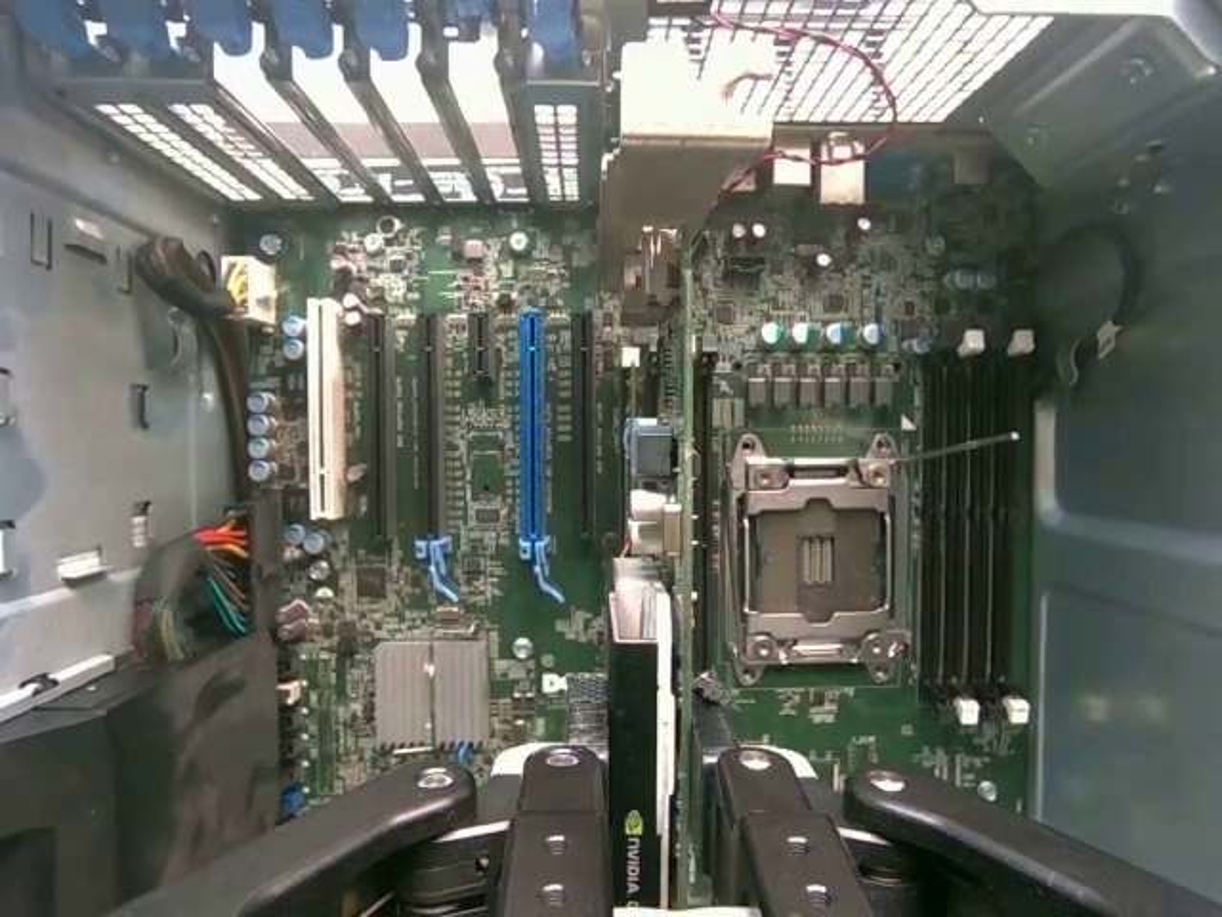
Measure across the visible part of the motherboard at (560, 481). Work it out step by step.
Actual span ≈ 31.7 cm
Edges: (256, 481), (1028, 481)
Span in the image = 1028 − 256 = 772 px
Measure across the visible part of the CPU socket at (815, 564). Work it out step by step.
Actual span ≈ 8.4 cm
Edges: (814, 458), (817, 662)
Span in the image = √((817 − 814)² + (662 − 458)²) = 204 px
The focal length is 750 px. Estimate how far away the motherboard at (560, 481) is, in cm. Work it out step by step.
Distance from the camera = focal length × actual span / span in the image = 750 × 31.7 / 772 = 30.8 cm
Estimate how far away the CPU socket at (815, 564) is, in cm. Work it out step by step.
Distance from the camera = focal length × actual span / span in the image = 750 × 8.4 / 204 = 30.9 cm
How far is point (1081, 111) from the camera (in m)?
0.223
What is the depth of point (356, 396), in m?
0.304
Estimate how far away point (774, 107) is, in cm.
25.7
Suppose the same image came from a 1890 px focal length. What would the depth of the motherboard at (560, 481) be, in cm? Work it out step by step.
Distance from the camera = focal length × actual span / span in the image = 1890 × 31.7 / 772 = 77.6 cm
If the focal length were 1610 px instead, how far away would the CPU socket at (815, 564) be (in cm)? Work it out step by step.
Distance from the camera = focal length × actual span / span in the image = 1610 × 8.4 / 204 = 66.3 cm
